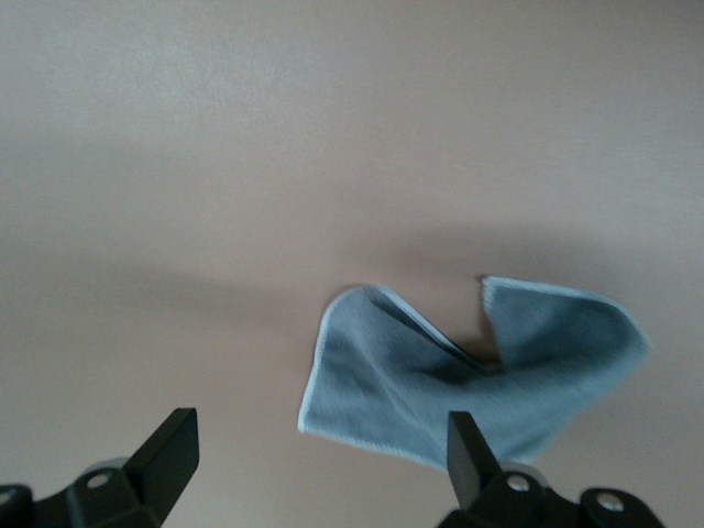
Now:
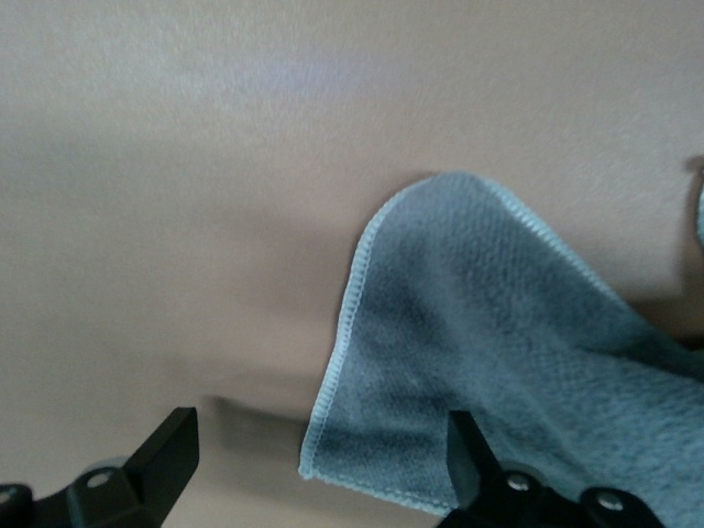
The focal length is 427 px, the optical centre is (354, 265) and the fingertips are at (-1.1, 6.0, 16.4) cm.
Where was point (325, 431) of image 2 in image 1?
[310, 408]
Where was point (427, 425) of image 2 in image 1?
[360, 403]
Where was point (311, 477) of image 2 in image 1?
[304, 431]
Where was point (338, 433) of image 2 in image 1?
[316, 409]
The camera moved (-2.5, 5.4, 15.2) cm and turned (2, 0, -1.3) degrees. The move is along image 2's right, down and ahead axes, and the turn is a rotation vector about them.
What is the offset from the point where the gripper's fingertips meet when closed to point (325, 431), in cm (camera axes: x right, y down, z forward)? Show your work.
Match in image 1: (310, 408)
Lens distortion: small, but the point shifts too little to triangulate reliably
Depth by eye: about 15.9 cm
Right of the camera = (x - centre x) * depth / focal length = (325 - 354) * 15.9 / 427 = -1.1 cm
Down from the camera = (y - centre y) * depth / focal length = (431 - 265) * 15.9 / 427 = 6.2 cm
From the fingertips = (right, down, depth) - fingertips = (-1.1, 6.2, 15.9) - (-1.1, 6.0, 16.4) = (0.0, 0.2, -0.5) cm
Between the fingers? yes
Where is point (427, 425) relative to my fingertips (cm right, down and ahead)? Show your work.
Match in image 1: (360, 403)
Lens distortion: small
Corrected for the turn = (360, 403) rotated by (-2, 0, 1.3) degrees = (357, 420)
Shift in x = 357 - 427 = -70 px
Pixels from centre = 357 - 354 = 3 px
Depth = (focal length * move right - pixels from centre * move ahead) / shift = (427 * (-2.5) - 3 * 15.2) / (-70) = (-1067.5 - 45.6) / (-70) = -1113.1 / (-70) = 15.9 cm
Right of the camera = (x - centre x) * depth / focal length = (427 - 354) * 15.9 / 427 = 2.7 cm
Down from the camera = (y - centre y) * depth / focal length = (425 - 265) * 15.9 / 427 = 6.0 cm
From the fingertips = (right, down, depth) - fingertips = (2.7, 6.0, 15.9) - (-1.1, 6.0, 16.4) = (3.8, 0.0, -0.5) cm
Between the fingers? maybe
